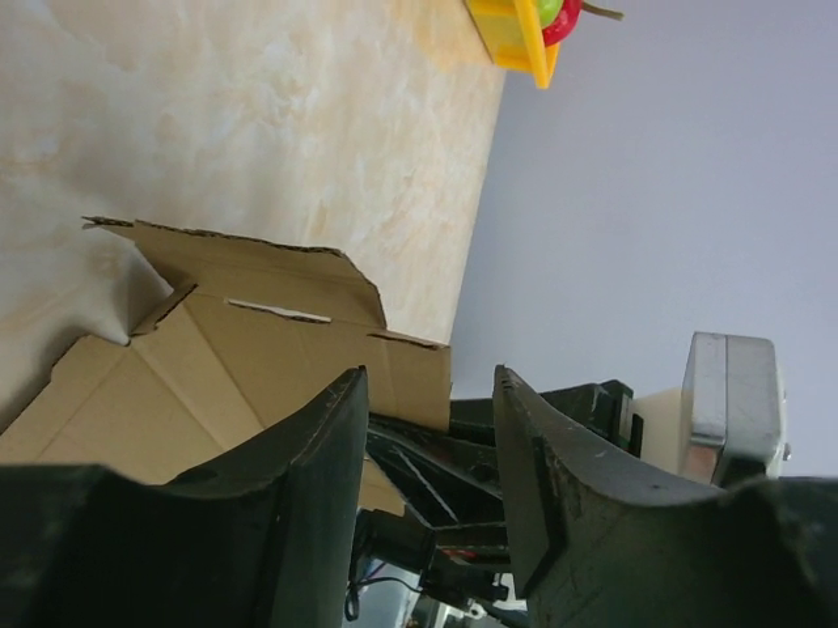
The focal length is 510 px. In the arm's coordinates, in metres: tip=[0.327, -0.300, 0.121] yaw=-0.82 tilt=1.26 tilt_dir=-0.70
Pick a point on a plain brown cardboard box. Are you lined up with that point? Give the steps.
Plain brown cardboard box: at (263, 321)
Spot straight below the gripper: (135, 305)
Gap right in the picture: about 0.017 m
Gap up in the picture: about -0.012 m
Picture right, in the arm's axes = (cos(yaw), sin(yaw)) = (cos(-0.82), sin(-0.82)) = (0.682, -0.731)
Picture up, in the arm's axes = (-sin(yaw), cos(yaw)) = (0.731, 0.682)
Move = gap right * picture right + gap up * picture up = 0.017 * (0.682, -0.731) + (-0.012) * (0.731, 0.682) = (0.003, -0.021) m
Target = tip + move = (0.327, -0.300) + (0.003, -0.021) = (0.330, -0.321) m
Distance to move = sqrt(0.003^2 + (-0.021)^2) = 0.021 m
Lined up (within 0.02 m)? 0.021 >= 0.02, so no
